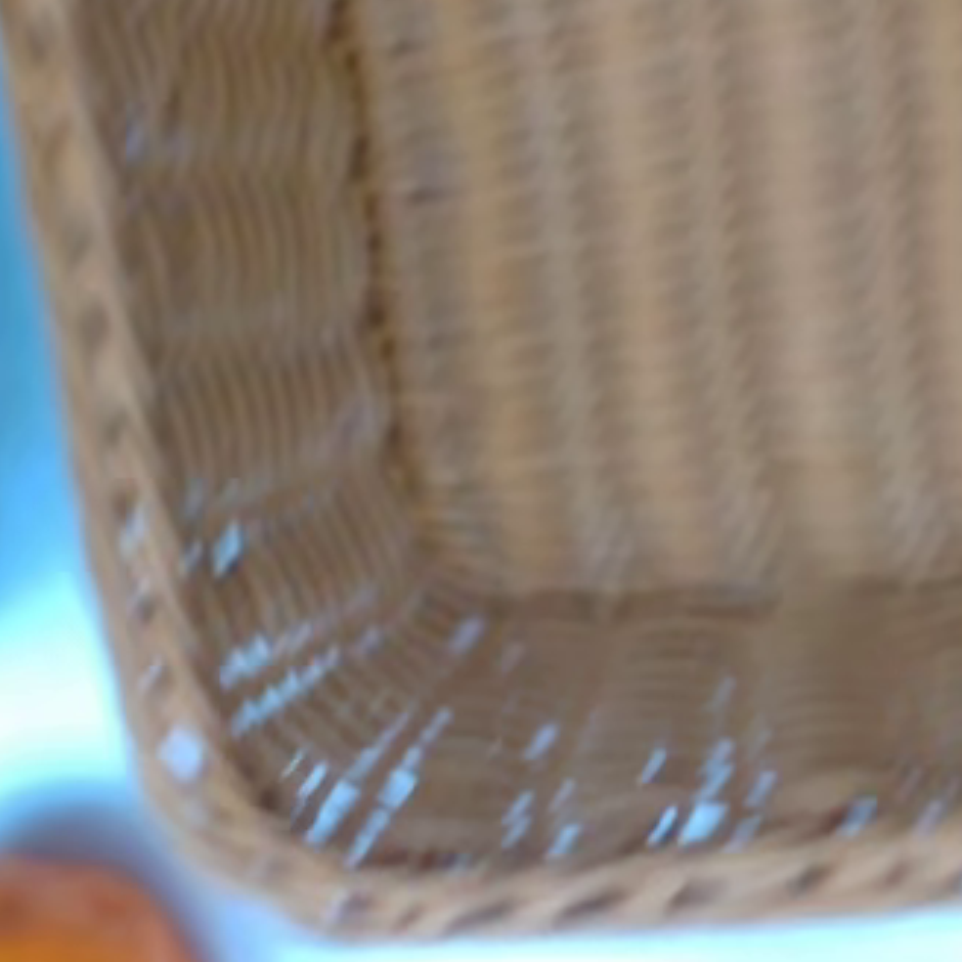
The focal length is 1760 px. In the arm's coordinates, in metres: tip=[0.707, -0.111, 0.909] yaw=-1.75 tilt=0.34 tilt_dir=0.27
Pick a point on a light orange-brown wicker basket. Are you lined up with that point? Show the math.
Light orange-brown wicker basket: at (758, 400)
Spot straight below the gripper: (686, 527)
Gap right in the image ≈ 0.012 m
Gap up in the image ≈ 0.023 m
Image right, in the arm's axes = (cos(yaw), sin(yaw)) = (cos(-1.75), sin(-1.75)) = (-0.178, -0.984)
Image up, in the arm's axes = (-sin(yaw), cos(yaw)) = (0.984, -0.178)
Move = gap right × image right + gap up × image up = 0.012 × (-0.178, -0.984) + 0.023 × (0.984, -0.178) = (0.020, -0.016) m
Goal = tip + move = (0.707, -0.111) + (0.020, -0.016) = (0.727, -0.127) m
Distance to move = √(0.020² + (-0.016)²) = 0.026 m
Lined up (within 0.02 m)? 0.026 ≥ 0.02, so no
